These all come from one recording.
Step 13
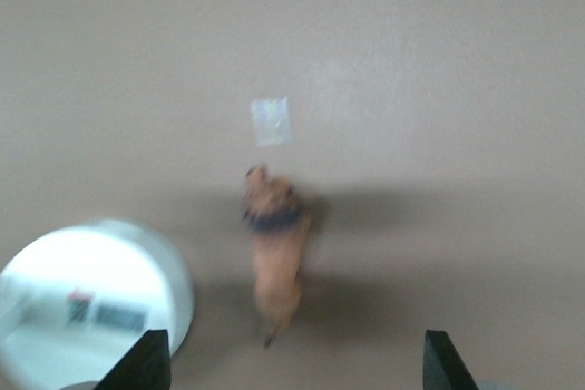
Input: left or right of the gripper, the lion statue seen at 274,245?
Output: Should be left.
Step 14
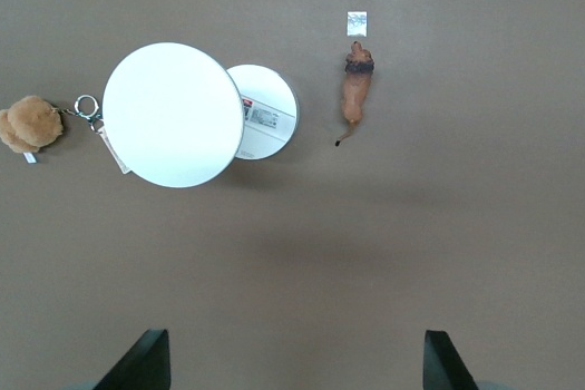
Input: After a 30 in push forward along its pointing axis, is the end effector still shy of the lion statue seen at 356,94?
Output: no
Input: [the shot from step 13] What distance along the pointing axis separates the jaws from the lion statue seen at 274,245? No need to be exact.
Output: 3 in or so.
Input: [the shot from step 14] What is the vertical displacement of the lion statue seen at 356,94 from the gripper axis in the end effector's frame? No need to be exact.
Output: Moving 5 in up aligns it.
